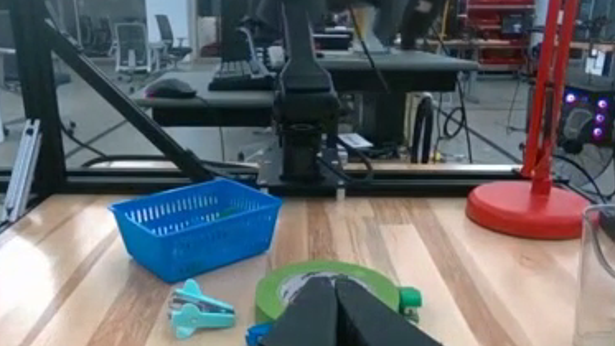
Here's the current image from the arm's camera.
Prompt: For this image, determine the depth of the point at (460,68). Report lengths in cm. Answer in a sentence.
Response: Relative to the camera, the point at (460,68) sits at a depth of 121.3 cm.

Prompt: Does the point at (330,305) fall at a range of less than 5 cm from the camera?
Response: No

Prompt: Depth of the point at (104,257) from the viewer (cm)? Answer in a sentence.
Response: From where the picture was taken, the point at (104,257) is about 55.2 cm away.

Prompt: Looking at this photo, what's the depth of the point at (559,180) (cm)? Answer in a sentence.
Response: Looking through the camera, the point at (559,180) is about 77.6 cm away.

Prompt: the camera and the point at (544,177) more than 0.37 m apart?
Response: Yes

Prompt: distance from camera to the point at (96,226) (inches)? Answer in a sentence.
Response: Looking through the camera, the point at (96,226) is about 25.1 in away.

